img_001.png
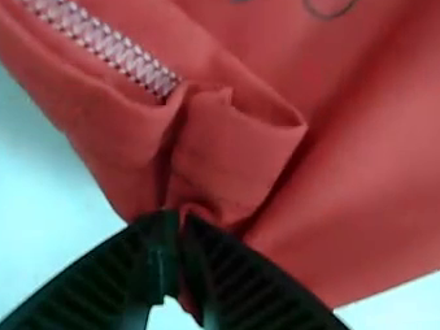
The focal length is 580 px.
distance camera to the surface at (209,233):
12.4cm
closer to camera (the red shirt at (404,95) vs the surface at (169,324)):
the red shirt at (404,95)
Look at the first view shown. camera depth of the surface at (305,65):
15.4cm
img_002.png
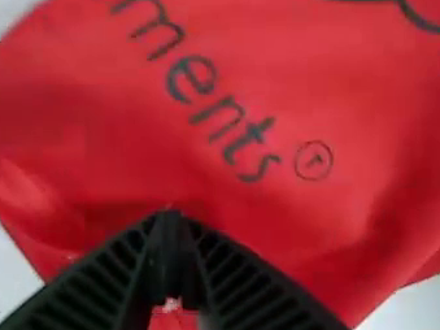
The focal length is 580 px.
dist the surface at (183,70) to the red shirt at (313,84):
3.7cm
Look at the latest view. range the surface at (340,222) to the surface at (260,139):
4.0cm
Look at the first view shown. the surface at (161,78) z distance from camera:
14.3cm
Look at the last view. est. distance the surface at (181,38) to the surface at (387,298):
10.9cm
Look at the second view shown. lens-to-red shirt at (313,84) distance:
16.7cm
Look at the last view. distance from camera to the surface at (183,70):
16.3cm
